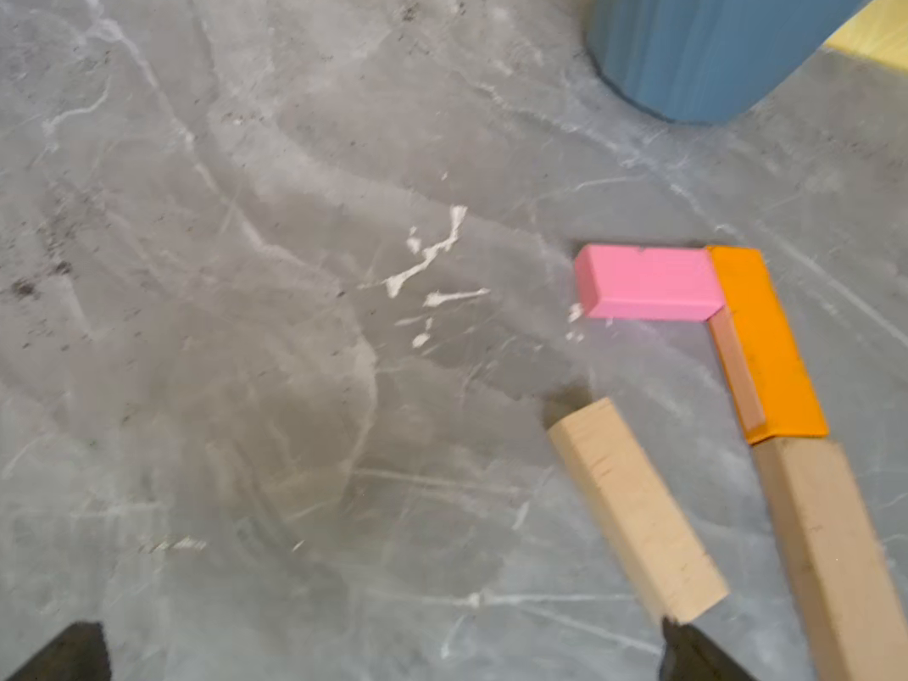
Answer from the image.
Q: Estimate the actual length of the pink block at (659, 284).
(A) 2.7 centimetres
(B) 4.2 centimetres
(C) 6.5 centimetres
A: C
